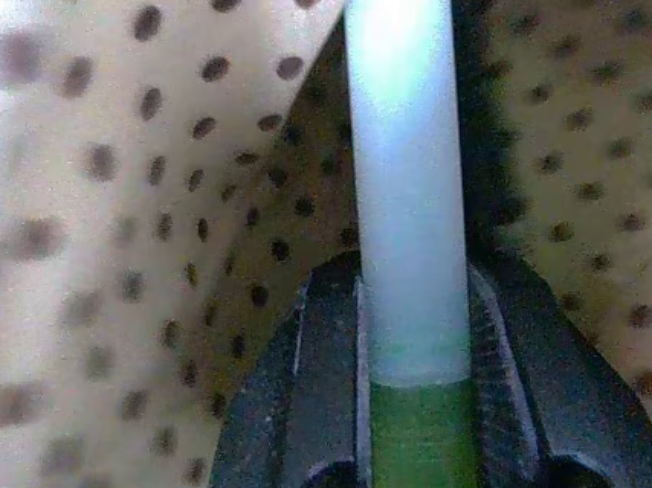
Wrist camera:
Operator: From where this photo was taken, how far away is the pale mint marker at pixel 406,159? Use cm. Round it. Tell me briefly.
Robot: The depth of the pale mint marker at pixel 406,159 is 8 cm.
Operator: distance from camera to the point at 455,163? Use cm. Round it. Tell me briefly.
Robot: In camera coordinates, the point at 455,163 has a depth of 8 cm.
Operator: Give me the depth of the point at 548,401. Use cm. Round it. Tell me briefly.
Robot: The estimated depth of the point at 548,401 from the camera is 6 cm.
